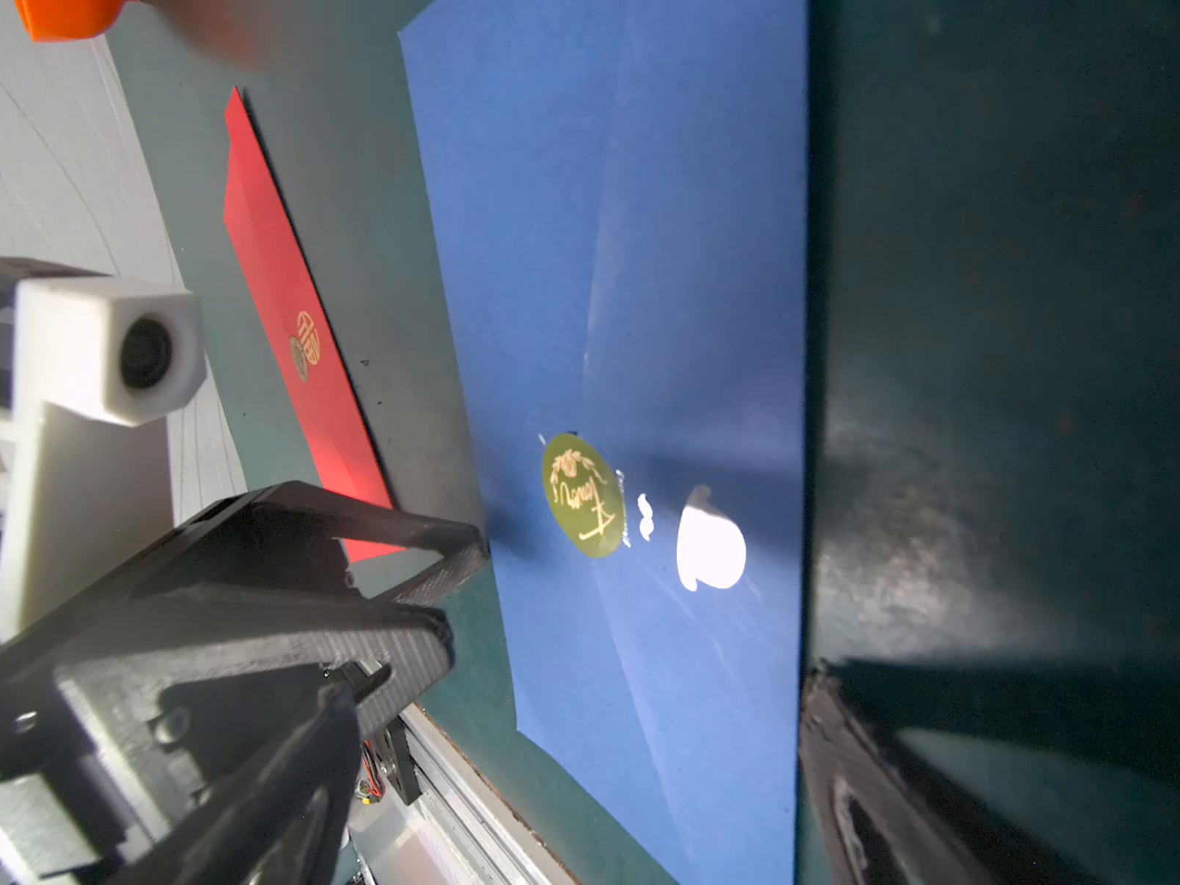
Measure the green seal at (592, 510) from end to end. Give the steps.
True size: about 3.2 cm
Opposite edges: (558, 435), (611, 553)
Size in the image = sqrt((611 - 558)^2 + (553 - 435)^2) = 129 px
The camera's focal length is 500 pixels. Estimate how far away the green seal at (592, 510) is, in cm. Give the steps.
Distance from the camera = focal length * true size / size in the image = 500 * 3.2 / 129 = 12.4 cm
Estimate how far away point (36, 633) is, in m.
0.12
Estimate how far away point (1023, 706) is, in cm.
7.1
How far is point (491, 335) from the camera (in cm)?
14.1
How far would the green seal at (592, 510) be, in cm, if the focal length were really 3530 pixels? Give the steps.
Distance from the camera = focal length * true size / size in the image = 3530 * 3.2 / 129 = 87.6 cm
